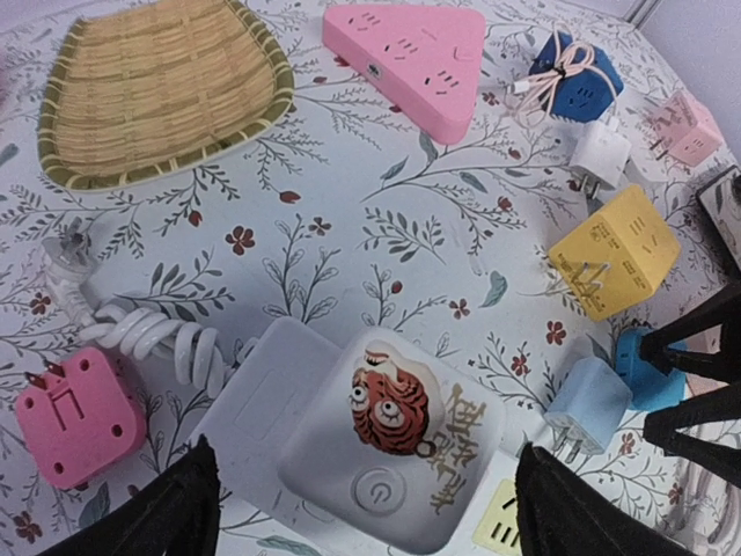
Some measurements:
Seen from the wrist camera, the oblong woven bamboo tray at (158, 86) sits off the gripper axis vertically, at 11 cm up.
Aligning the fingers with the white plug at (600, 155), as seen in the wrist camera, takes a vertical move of 6 cm up.
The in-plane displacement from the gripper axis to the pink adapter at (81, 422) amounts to 13 cm left and 4 cm down.
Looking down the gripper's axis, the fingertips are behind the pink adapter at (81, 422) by 4 cm.
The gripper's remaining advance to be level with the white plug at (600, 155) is 21 cm.
